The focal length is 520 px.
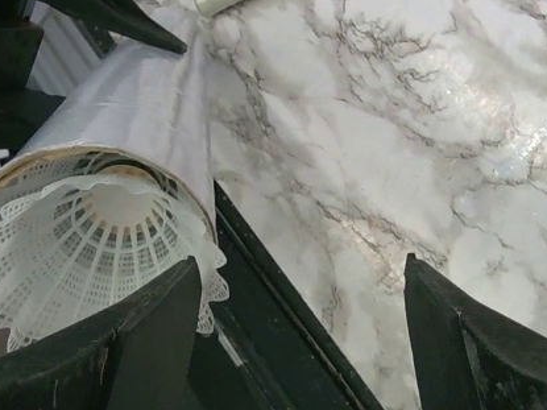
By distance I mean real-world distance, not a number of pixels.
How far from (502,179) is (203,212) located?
293 mm

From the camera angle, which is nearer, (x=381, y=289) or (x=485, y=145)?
(x=485, y=145)

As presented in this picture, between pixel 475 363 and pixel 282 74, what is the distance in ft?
1.45

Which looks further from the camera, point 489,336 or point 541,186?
point 541,186

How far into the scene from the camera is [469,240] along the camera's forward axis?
1.256ft

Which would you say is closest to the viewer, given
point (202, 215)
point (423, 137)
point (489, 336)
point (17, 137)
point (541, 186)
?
point (489, 336)

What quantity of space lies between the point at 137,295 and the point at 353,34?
39.4cm

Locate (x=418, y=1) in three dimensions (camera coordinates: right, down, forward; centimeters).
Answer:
(12.3, -17.2, 42.7)

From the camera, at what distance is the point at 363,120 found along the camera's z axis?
1.452ft

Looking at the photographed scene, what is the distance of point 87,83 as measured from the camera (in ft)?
0.79

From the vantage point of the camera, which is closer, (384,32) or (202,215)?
(202,215)

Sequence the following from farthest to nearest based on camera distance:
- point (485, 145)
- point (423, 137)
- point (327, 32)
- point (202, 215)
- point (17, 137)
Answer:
point (327, 32) → point (423, 137) → point (485, 145) → point (17, 137) → point (202, 215)

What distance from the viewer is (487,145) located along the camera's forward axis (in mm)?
384

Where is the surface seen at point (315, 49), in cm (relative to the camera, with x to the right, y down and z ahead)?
(4.0, -14.4, 47.7)

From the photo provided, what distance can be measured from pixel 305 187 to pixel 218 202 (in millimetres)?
99

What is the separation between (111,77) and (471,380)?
0.21 metres

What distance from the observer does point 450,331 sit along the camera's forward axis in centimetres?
9.2

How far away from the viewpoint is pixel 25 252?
155 millimetres

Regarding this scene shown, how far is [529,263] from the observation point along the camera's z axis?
14.10 inches

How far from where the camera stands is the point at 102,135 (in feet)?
0.57

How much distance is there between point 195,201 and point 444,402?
0.318ft

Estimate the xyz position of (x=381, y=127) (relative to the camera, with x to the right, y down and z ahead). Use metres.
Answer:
(0.092, -0.066, 0.433)

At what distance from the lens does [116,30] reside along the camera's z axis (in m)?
0.28
